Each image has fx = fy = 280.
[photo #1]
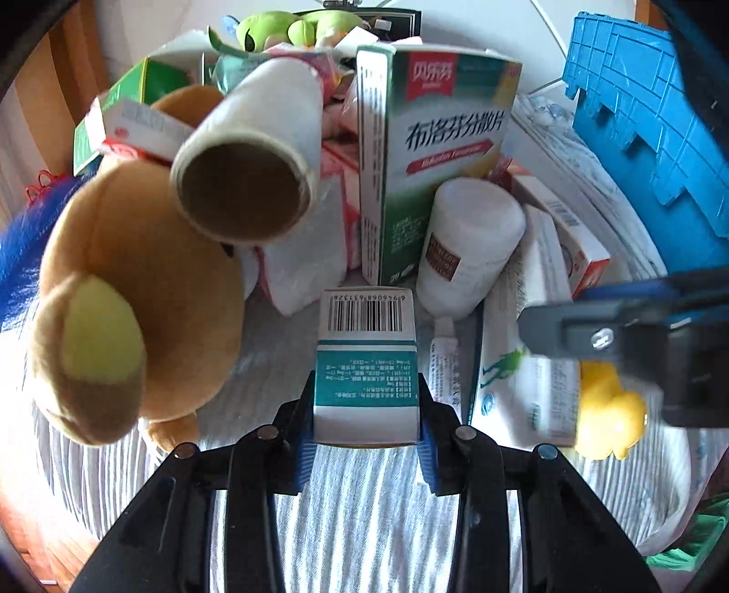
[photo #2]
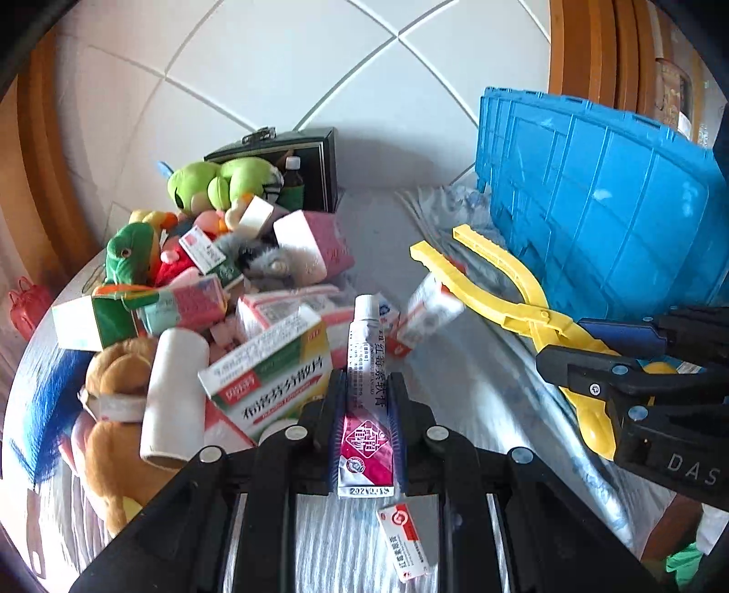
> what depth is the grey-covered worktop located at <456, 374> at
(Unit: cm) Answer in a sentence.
It's roughly 29.5cm from the lens.
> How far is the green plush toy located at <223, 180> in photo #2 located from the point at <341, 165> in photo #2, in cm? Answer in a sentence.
I'd say 37.3cm.
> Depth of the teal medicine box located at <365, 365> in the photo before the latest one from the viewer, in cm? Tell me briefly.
Somewhere near 10.0cm.
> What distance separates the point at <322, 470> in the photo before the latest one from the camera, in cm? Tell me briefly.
Estimated at 13.5cm.
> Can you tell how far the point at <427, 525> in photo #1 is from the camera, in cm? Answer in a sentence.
The camera is 11.7cm from the point at <427, 525> in photo #1.
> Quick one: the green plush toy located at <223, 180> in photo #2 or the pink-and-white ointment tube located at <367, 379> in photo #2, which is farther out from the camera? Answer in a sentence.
The green plush toy is the farther one.
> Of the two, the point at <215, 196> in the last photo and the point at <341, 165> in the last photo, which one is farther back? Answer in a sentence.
The more distant is the point at <341, 165> in the last photo.
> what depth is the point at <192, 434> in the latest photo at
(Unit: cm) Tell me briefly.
14.2cm from the camera.
